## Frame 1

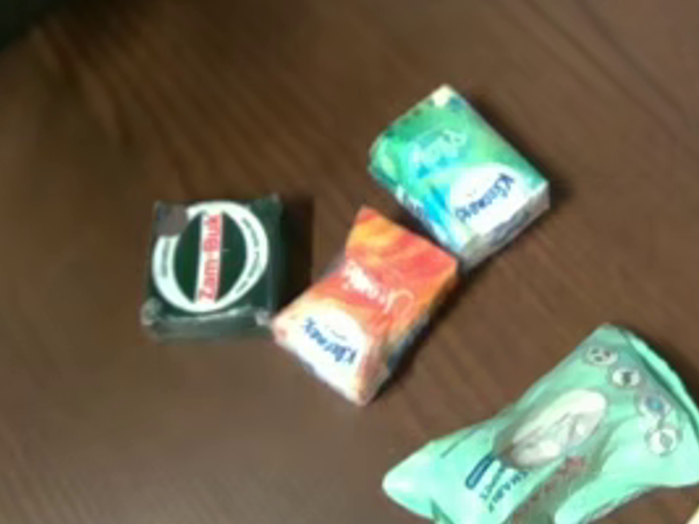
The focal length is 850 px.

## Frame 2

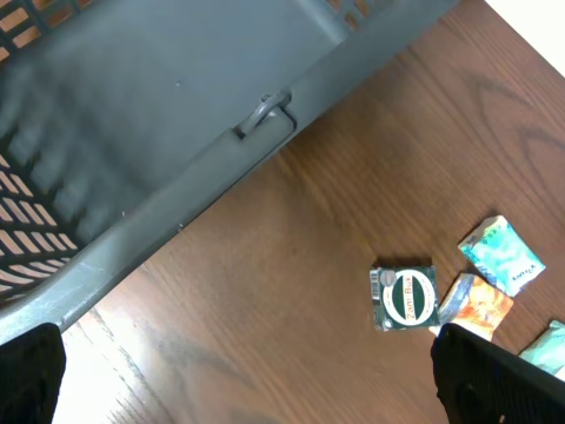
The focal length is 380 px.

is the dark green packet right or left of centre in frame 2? Right
